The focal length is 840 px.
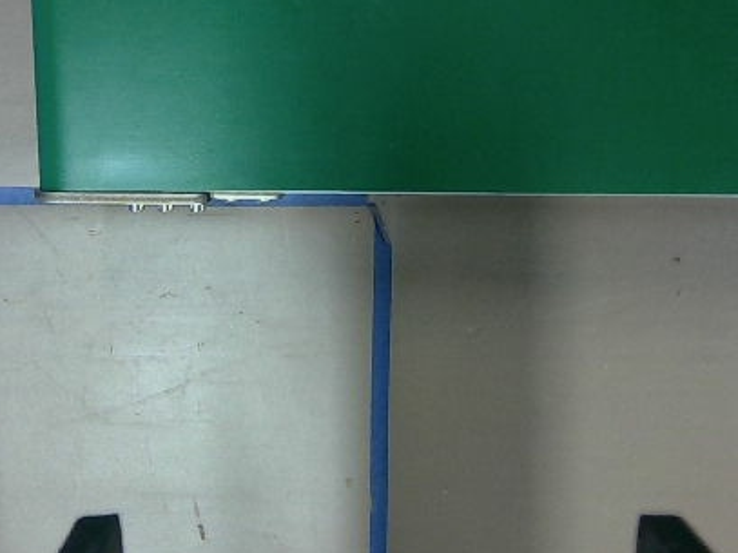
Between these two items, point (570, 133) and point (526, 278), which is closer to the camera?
point (570, 133)

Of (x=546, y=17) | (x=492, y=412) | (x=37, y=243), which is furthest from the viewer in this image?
(x=492, y=412)

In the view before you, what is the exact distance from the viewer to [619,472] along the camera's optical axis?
19.49 inches

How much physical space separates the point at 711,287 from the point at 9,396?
0.40 metres

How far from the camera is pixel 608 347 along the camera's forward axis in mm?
480

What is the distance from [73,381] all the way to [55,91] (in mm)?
176

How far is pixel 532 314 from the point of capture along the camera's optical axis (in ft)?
1.55

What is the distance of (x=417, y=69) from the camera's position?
1.241 feet

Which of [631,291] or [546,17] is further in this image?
[631,291]

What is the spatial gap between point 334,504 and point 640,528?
35.8 cm

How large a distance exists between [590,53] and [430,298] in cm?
15.8

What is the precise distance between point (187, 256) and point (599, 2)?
9.67 inches

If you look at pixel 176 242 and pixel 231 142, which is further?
pixel 176 242

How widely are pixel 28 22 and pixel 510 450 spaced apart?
1.161 feet

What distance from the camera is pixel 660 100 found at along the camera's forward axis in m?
0.39

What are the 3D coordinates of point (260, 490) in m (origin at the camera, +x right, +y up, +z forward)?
(-0.063, -0.123, 0.488)

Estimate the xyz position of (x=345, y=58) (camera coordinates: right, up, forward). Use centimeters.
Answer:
(-1.1, 9.8, 37.6)

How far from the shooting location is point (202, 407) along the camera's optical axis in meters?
0.48

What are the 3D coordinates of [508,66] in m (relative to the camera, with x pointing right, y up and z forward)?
(0.063, 0.095, 0.380)

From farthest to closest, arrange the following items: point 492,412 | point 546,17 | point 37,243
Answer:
point 492,412 → point 37,243 → point 546,17

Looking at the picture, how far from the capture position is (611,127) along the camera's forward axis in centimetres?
38.7

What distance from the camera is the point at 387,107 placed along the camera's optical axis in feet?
1.25

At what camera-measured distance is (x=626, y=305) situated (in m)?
0.48
